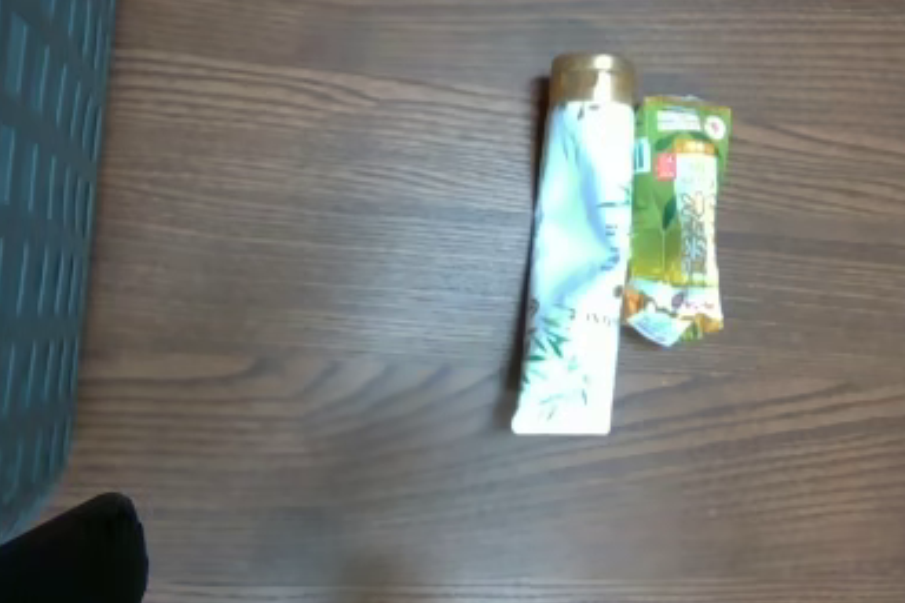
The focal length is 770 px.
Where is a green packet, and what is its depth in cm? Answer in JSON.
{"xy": [675, 312], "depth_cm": 41.9}
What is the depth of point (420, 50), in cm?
44.6
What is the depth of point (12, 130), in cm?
25.5
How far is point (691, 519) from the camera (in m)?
0.46
